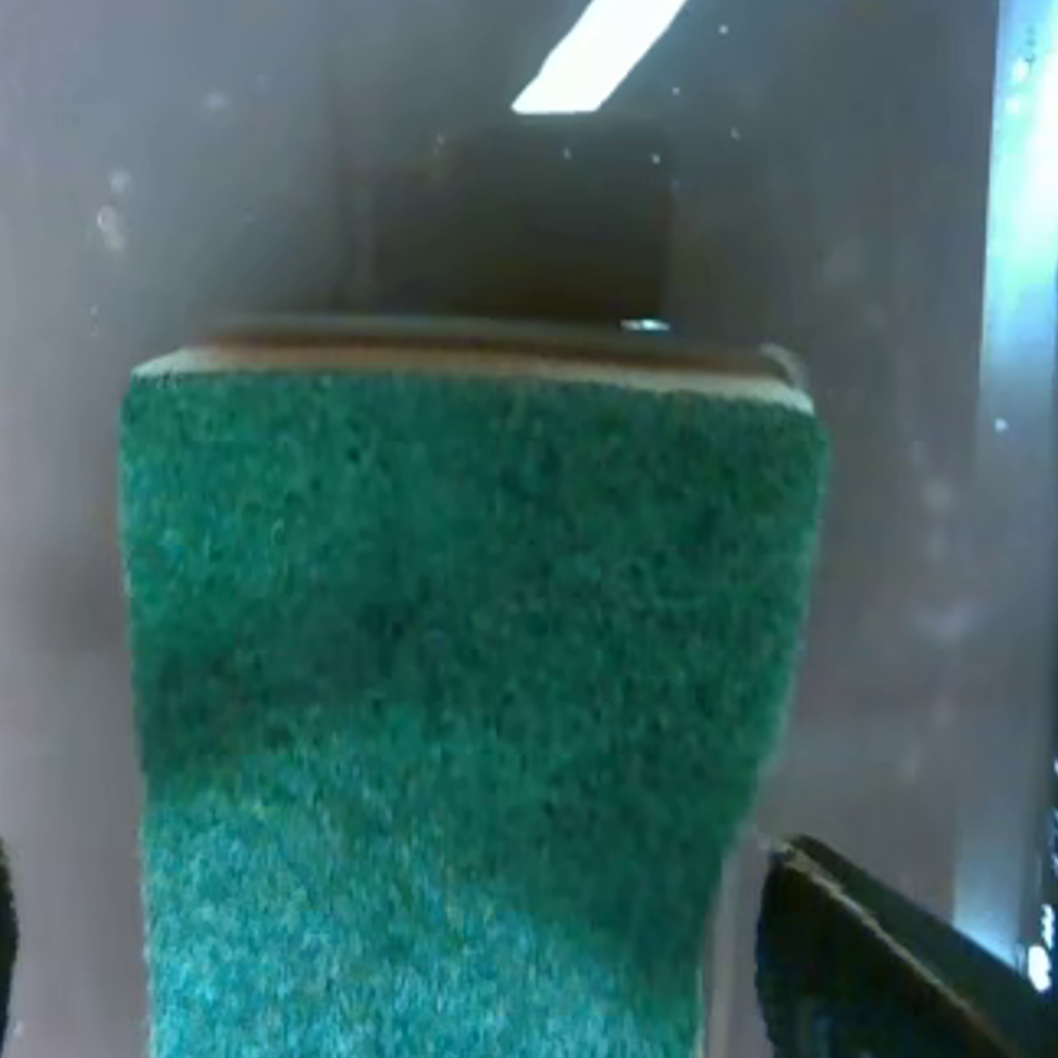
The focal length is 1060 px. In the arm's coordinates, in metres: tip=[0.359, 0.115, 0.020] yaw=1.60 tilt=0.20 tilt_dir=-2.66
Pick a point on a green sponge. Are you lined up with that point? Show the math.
Green sponge: pixel (468, 566)
Going straight down, the gripper lands at: (380, 890)
Gap right in the picture ≈ 0.007 m
Gap up in the picture ≈ 0.031 m
Picture right, in the arm's axes = (cos(yaw), sin(yaw)) = (cos(1.60), sin(1.60)) = (-0.029, 1.000)
Picture up, in the arm's axes = (-sin(yaw), cos(yaw)) = (-1.000, -0.029)
Move = gap right * picture right + gap up * picture up = 0.007 * (-0.029, 1.000) + 0.031 * (-1.000, -0.029) = (-0.031, 0.006) m
Target = tip + move = (0.359, 0.115) + (-0.031, 0.006) = (0.328, 0.121) m
Length of the move = sqrt((-0.031)^2 + 0.006^2) = 0.032 m
Lined up (within 0.02 m)? 0.032 >= 0.02, so no
